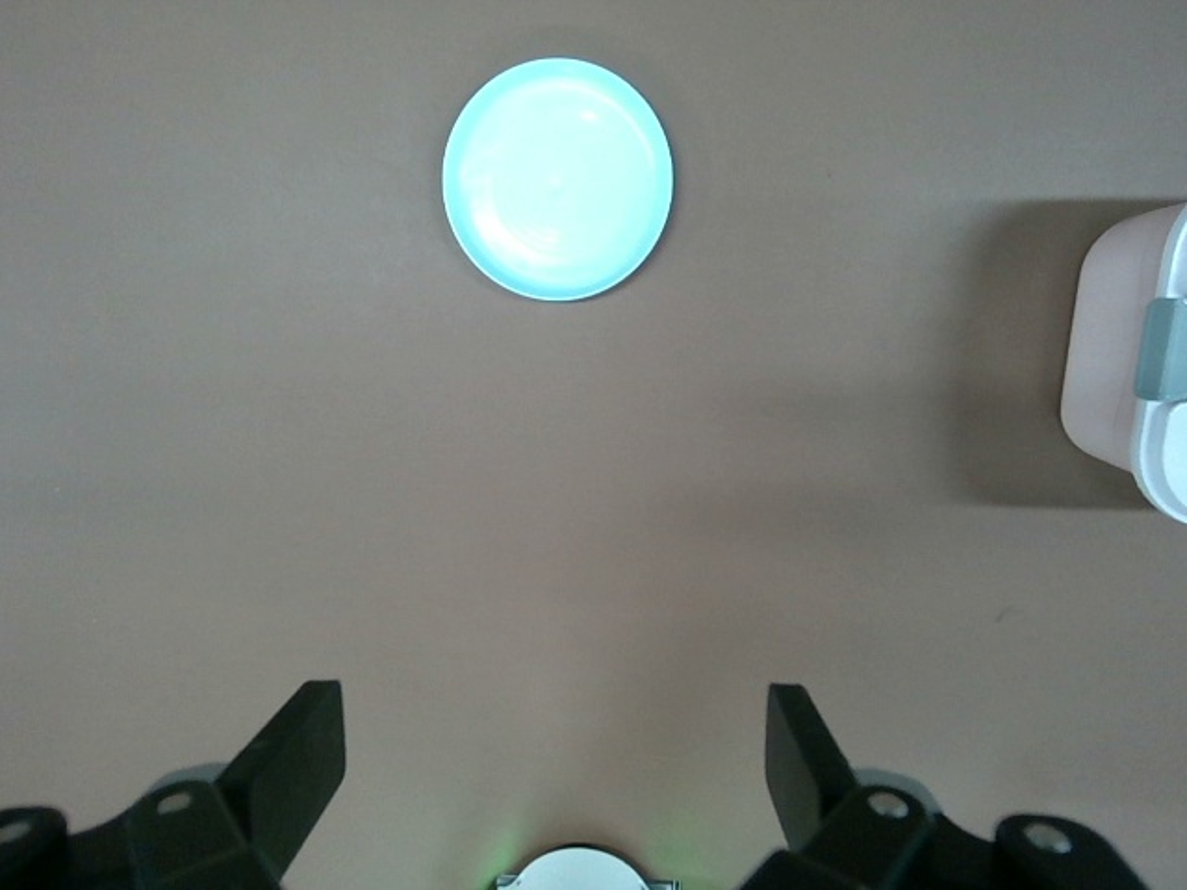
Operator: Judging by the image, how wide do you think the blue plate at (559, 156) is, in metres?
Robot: 0.184 m
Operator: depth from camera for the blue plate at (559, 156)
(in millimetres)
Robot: 582 mm
